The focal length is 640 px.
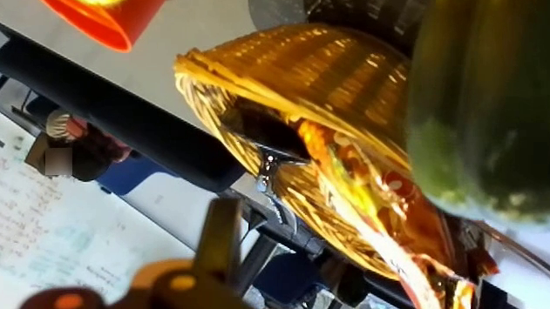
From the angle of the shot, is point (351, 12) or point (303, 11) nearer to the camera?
point (351, 12)

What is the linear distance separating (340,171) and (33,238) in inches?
200.18

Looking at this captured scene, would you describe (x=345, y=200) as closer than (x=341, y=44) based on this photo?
No

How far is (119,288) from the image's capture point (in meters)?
5.569

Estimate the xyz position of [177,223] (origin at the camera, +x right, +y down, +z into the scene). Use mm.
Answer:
(-877, 623, 5804)

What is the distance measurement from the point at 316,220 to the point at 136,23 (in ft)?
0.566

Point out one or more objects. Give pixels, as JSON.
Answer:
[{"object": "shiny packet", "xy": [388, 241]}]

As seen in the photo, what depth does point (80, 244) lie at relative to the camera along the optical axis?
524.8 centimetres

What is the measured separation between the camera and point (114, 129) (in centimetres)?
241.9

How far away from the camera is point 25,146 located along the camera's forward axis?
4.803 meters

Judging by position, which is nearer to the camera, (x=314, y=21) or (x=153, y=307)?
(x=153, y=307)

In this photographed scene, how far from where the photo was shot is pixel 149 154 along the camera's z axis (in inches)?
92.85

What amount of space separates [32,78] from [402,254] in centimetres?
257.1

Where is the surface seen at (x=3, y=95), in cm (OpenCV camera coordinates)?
(-191.1, -41.8, 459.4)

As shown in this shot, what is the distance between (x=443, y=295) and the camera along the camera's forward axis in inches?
10.68

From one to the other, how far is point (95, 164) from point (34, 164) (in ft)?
3.051

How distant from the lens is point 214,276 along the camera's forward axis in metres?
0.124

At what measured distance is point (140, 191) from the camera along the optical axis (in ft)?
18.048
